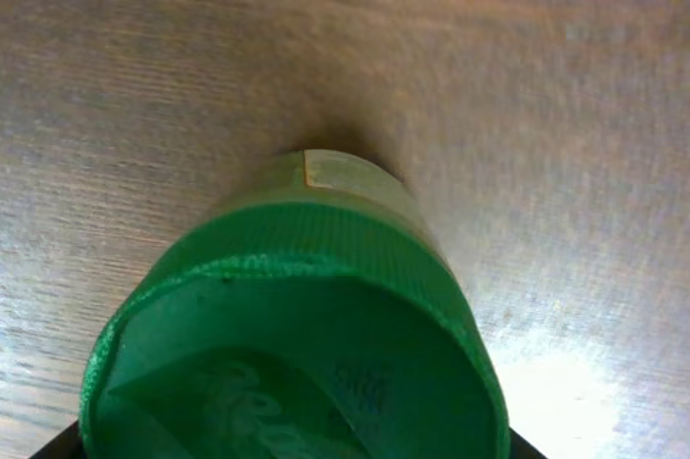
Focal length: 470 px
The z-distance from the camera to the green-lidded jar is 3 inches.
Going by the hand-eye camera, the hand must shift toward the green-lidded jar up.
